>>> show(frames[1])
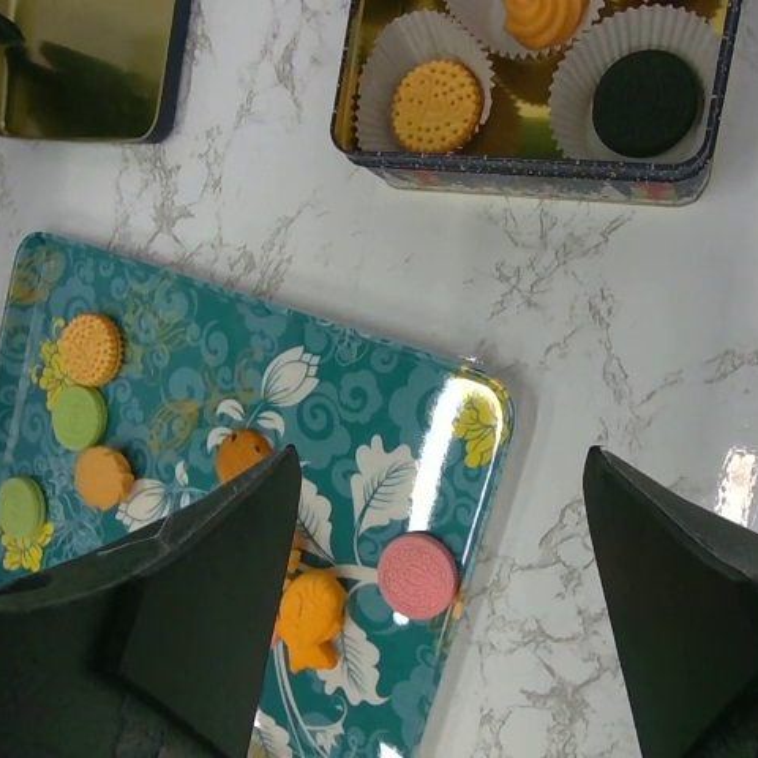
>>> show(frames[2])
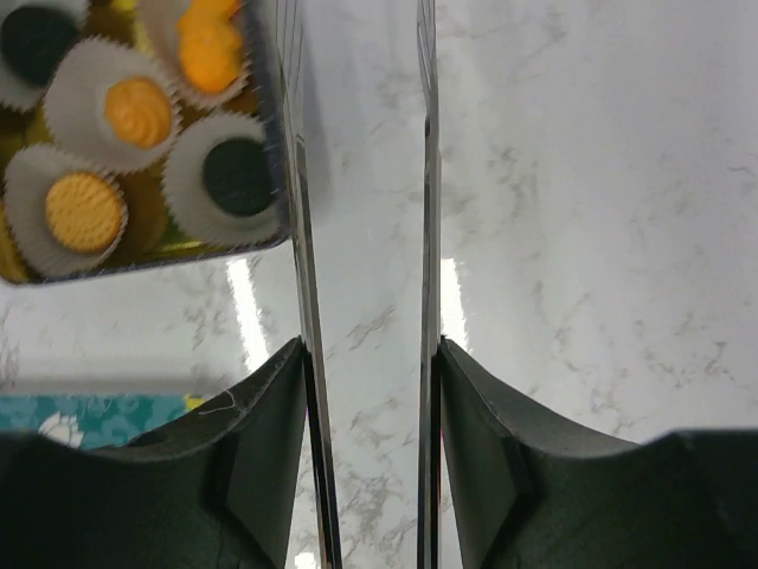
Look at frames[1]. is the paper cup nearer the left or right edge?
Right
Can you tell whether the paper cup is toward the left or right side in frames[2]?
Left
